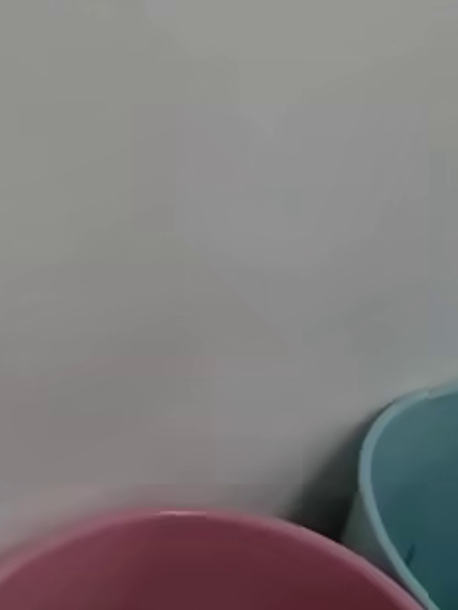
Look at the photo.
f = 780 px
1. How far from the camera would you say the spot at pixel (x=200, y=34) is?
around 20.0 cm
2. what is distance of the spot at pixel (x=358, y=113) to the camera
around 24.4 cm
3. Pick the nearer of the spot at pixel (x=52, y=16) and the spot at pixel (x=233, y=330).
the spot at pixel (x=52, y=16)
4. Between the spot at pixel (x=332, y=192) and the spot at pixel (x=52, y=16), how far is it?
around 11.4 cm
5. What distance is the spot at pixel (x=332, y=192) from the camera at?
around 25.7 cm
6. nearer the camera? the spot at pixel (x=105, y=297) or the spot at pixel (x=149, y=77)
the spot at pixel (x=149, y=77)
